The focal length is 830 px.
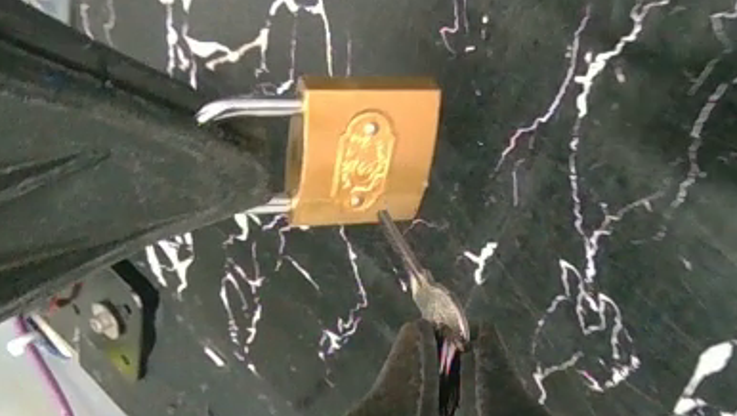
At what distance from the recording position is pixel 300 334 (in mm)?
312

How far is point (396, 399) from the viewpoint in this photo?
4.11 inches

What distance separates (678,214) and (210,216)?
0.10 meters

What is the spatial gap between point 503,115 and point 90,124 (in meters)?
0.10

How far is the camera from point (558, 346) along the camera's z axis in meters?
0.22

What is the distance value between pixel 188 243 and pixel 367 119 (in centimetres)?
17.6

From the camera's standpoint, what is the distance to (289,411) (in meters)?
0.34

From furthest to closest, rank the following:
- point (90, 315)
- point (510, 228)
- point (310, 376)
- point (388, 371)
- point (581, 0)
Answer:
point (90, 315)
point (310, 376)
point (510, 228)
point (581, 0)
point (388, 371)

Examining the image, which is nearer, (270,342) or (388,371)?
(388,371)

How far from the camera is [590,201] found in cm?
19.7

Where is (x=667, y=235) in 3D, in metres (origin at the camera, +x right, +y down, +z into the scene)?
(0.070, 0.006, 0.186)

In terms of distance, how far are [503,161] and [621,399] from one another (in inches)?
2.82

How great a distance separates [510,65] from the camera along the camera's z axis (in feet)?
0.65

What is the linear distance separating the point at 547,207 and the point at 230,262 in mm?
154

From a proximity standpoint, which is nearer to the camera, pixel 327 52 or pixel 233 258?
pixel 327 52

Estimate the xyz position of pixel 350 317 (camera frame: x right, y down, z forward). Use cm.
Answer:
(-0.6, 3.8, 28.5)

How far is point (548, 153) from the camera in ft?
0.66

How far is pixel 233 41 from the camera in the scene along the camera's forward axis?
269 mm

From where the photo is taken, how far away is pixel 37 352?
1.693ft

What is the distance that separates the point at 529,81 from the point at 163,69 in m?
0.15

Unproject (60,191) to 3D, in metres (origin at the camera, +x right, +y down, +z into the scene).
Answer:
(-0.060, -0.003, 0.170)

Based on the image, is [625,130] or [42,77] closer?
[42,77]

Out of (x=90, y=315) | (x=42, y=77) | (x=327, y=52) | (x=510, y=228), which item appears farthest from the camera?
(x=90, y=315)
